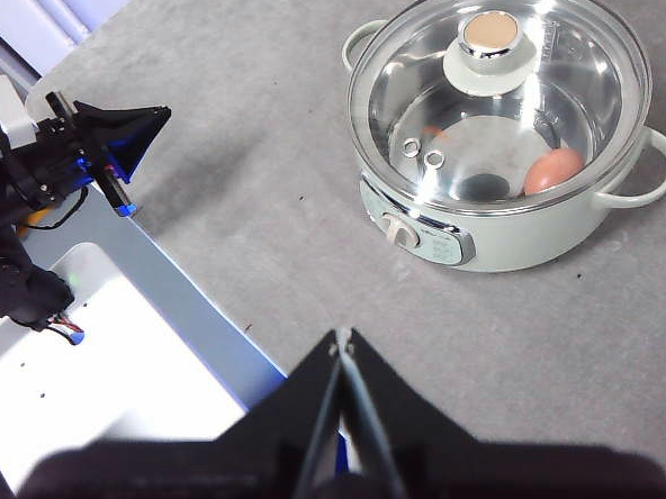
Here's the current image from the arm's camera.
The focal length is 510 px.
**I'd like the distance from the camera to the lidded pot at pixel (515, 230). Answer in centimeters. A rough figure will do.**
39cm

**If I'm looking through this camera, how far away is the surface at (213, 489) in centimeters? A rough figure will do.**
5cm

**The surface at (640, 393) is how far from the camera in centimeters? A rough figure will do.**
42cm

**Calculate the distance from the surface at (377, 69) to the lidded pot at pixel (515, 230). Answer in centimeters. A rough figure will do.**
20cm

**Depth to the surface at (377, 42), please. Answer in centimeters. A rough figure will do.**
47cm

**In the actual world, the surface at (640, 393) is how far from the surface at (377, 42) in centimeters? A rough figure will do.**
39cm

